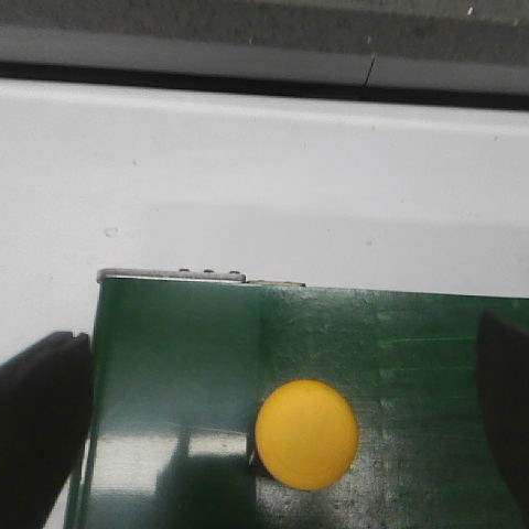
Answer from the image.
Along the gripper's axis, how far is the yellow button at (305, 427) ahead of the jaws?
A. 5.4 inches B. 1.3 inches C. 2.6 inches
C.
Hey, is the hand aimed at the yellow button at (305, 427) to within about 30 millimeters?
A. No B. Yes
A.
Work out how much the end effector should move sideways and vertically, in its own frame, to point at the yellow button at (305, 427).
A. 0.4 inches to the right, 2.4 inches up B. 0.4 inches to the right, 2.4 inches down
B.
